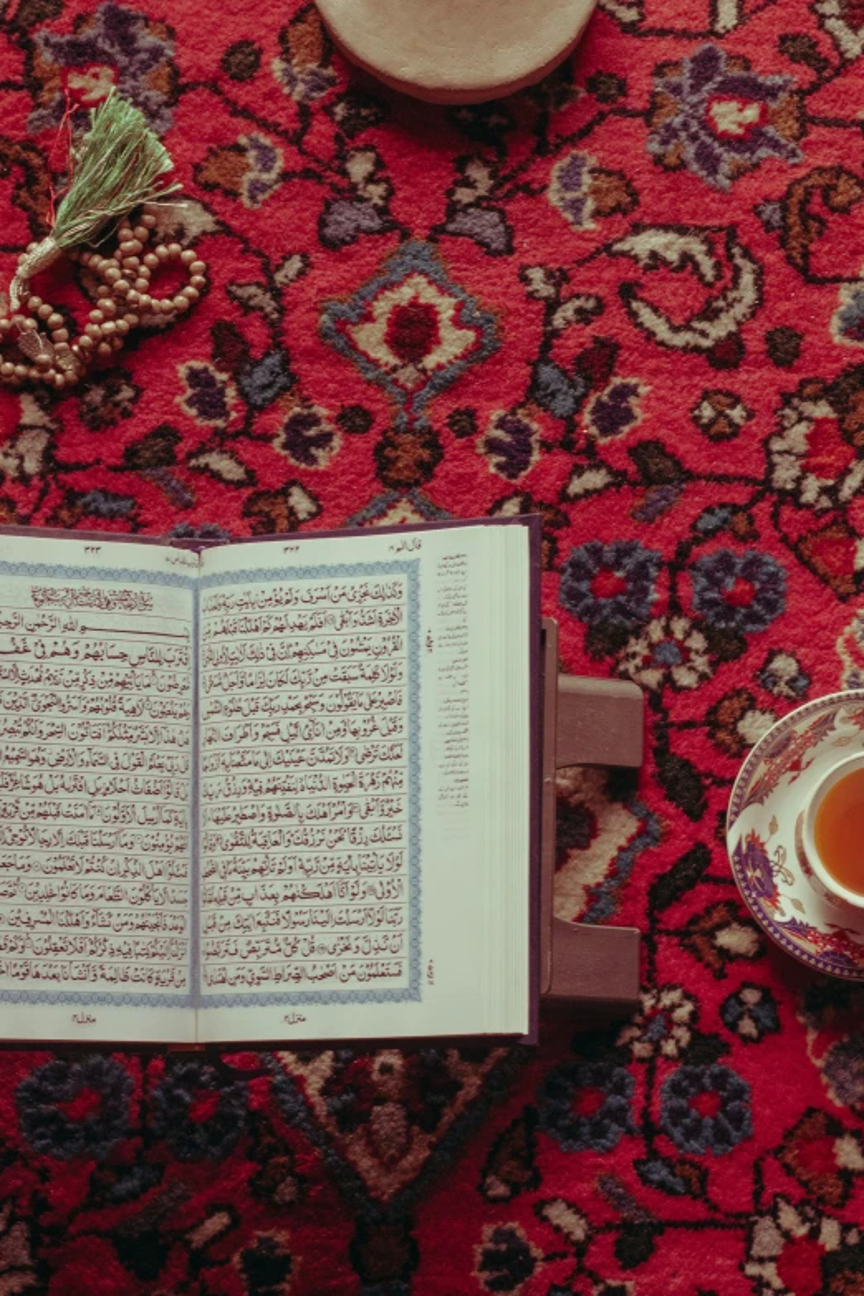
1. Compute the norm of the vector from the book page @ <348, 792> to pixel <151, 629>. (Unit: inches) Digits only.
4.7
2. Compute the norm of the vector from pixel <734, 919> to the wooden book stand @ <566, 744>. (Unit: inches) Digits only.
5.2
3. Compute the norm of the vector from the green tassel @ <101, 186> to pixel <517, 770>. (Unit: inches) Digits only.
17.2
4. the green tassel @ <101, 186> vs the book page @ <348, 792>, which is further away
green tassel
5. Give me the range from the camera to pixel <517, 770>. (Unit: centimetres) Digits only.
100.9
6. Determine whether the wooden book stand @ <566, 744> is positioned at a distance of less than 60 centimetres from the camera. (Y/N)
N
